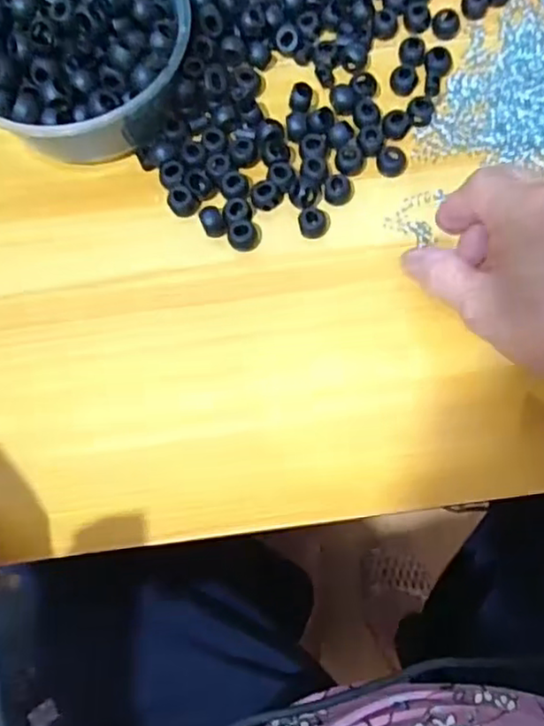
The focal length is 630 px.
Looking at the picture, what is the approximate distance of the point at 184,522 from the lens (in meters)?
0.356

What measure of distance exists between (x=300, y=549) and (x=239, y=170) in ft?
1.675

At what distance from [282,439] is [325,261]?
113mm

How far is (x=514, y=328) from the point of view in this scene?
301mm

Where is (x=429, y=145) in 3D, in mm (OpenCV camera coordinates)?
(99, -135, 406)

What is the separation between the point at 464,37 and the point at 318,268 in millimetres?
188

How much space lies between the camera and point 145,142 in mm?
409

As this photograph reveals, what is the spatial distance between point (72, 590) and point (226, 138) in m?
0.289

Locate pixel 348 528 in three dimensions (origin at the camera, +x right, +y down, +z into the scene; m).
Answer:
(0.097, 0.212, 0.794)

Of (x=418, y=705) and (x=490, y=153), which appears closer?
(x=418, y=705)

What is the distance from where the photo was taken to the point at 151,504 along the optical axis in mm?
360

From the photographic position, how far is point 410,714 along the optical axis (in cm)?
34.6

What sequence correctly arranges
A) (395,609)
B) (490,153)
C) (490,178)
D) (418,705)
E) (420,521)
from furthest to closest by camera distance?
(420,521), (395,609), (490,153), (418,705), (490,178)

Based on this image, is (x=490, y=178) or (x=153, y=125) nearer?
(x=490, y=178)

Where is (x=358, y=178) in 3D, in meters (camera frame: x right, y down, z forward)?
(0.054, -0.113, 0.401)

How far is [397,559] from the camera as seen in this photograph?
770mm

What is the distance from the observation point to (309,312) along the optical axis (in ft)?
1.305

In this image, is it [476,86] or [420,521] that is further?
[420,521]

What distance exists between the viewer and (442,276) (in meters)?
0.336

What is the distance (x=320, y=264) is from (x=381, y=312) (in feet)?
0.157

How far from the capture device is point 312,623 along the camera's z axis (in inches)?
29.01

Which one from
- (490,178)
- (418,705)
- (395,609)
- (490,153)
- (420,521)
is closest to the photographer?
(490,178)

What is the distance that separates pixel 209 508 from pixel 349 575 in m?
0.465
